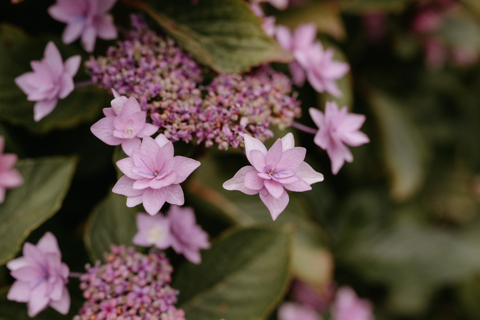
* **distance from camera to pixel [275, 93] (cm):** 23.2
* **distance from camera to the pink flower @ [274, 172] (cm):** 19.2
* **distance from camera to pixel [208, 258] (cm):** 27.9
* **distance from camera to the pink petal @ [240, 181] (cm):** 18.7
